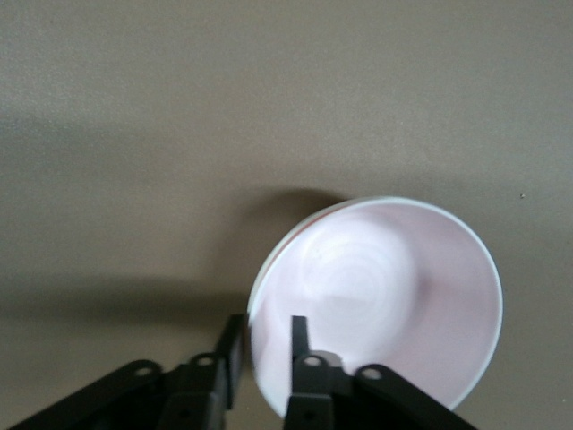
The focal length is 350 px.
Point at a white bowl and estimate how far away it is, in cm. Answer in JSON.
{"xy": [392, 281], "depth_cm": 19.1}
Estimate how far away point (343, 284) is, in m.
0.189
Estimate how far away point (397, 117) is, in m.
0.193
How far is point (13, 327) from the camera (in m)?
0.173
